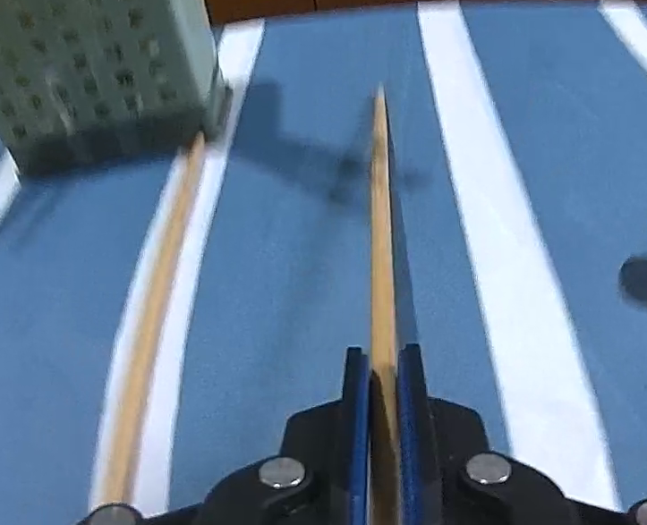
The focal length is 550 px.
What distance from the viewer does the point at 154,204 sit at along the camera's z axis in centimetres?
24.4

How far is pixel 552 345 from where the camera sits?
0.166 m

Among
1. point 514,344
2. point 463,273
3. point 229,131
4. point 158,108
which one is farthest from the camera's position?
point 229,131

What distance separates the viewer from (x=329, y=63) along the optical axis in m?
0.303

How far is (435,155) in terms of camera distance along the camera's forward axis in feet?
0.776

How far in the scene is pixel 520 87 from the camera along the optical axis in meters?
0.263

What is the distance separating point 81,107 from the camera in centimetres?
24.8

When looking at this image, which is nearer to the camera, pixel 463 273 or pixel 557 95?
pixel 463 273

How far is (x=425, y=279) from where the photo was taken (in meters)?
0.193

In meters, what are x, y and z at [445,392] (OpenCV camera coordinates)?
(0.037, 0.040, 0.164)

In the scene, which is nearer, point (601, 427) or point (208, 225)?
point (601, 427)

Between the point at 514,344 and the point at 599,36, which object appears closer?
the point at 514,344

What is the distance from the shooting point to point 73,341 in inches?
7.83

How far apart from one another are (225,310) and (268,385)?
3.7 centimetres

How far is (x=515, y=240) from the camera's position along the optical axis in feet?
0.648

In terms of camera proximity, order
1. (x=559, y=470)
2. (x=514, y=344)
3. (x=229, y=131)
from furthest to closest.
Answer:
(x=229, y=131)
(x=514, y=344)
(x=559, y=470)

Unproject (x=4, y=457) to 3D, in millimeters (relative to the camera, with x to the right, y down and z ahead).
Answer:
(-118, 72, 169)

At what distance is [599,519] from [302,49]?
12.16 inches

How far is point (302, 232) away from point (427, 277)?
55 millimetres

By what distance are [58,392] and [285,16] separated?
52.09 inches

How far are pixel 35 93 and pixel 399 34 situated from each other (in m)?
0.215

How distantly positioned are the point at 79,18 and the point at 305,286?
155mm

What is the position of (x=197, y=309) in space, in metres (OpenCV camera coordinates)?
(-0.047, 0.018, 0.200)
